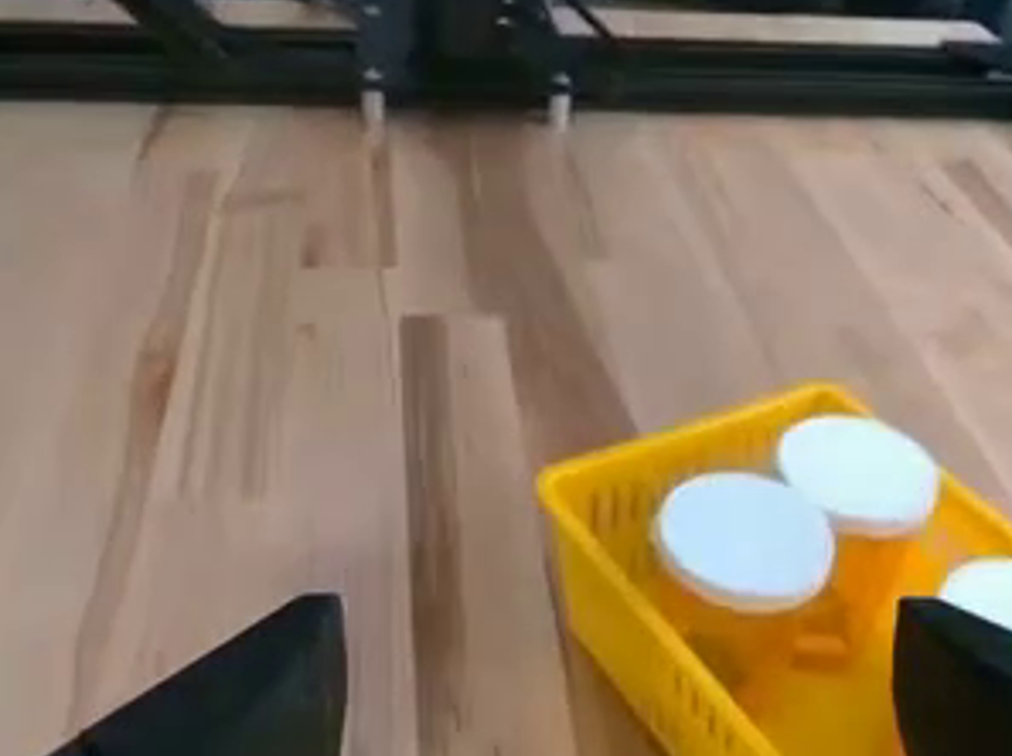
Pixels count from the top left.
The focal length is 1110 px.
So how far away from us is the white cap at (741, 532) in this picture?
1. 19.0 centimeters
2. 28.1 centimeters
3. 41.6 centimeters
2. 28.1 centimeters
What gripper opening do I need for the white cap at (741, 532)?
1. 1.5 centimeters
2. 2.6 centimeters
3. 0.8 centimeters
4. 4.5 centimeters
4. 4.5 centimeters
